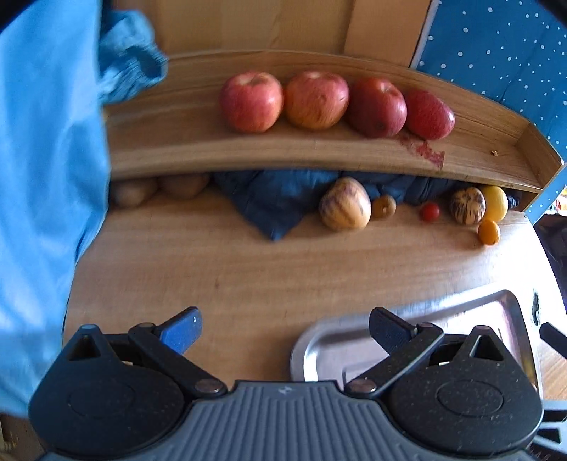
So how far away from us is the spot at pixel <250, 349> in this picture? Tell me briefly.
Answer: Seen from the camera, the spot at pixel <250, 349> lies at a depth of 20.1 cm.
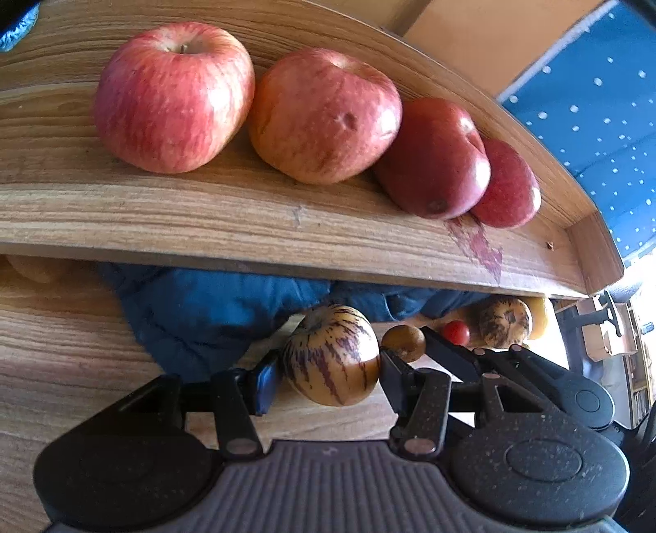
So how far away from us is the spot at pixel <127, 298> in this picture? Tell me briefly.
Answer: Seen from the camera, the spot at pixel <127, 298> lies at a depth of 12.2 cm.
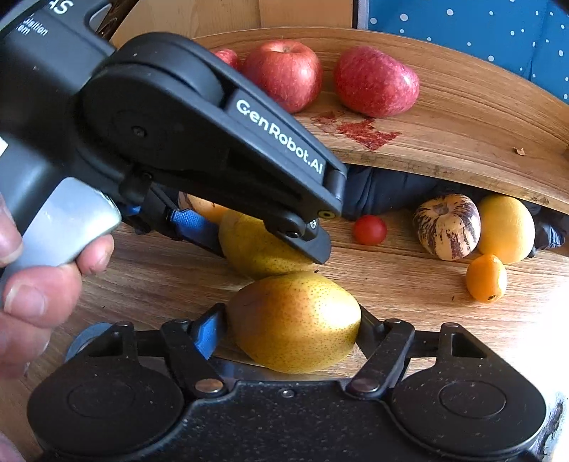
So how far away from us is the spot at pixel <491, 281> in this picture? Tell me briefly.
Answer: Seen from the camera, the spot at pixel <491, 281> lies at a depth of 13.9 cm.
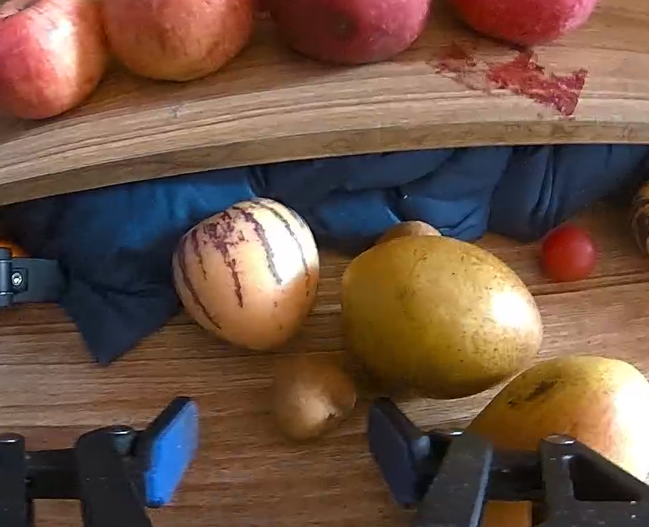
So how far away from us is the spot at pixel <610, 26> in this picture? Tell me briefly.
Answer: Seen from the camera, the spot at pixel <610, 26> lies at a depth of 20.8 cm.
